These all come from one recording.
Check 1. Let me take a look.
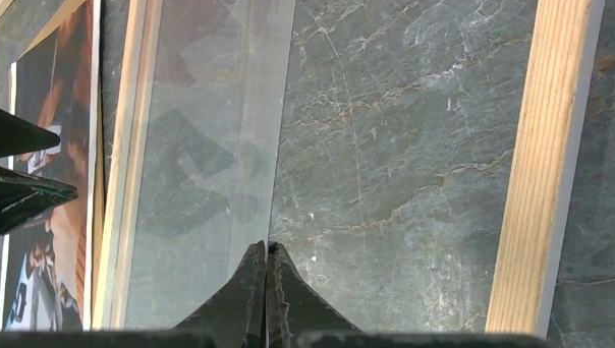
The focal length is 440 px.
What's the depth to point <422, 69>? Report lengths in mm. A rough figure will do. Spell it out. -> two hundred seventeen millimetres
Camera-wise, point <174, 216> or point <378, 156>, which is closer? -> point <378, 156>
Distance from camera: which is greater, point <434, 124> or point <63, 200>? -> point <63, 200>
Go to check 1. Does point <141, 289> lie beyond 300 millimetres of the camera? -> yes
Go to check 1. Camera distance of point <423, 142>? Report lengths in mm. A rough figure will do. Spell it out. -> two hundred twelve millimetres
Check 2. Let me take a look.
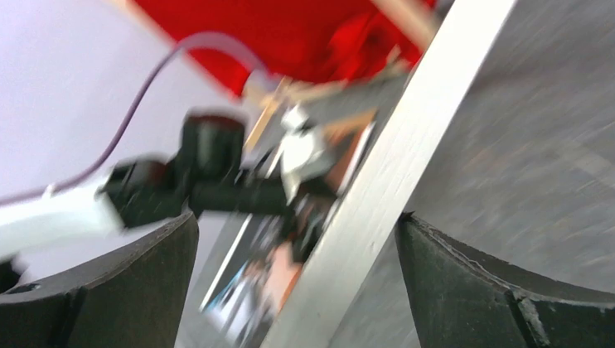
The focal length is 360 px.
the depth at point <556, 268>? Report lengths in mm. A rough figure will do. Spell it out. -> two hundred eighty-one millimetres
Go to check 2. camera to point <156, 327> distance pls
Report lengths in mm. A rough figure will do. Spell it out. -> one hundred three millimetres
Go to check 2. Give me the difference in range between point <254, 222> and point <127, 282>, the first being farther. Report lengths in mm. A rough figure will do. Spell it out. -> six hundred fifty-six millimetres
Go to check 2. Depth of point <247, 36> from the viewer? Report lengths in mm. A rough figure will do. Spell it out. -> five hundred seventy millimetres
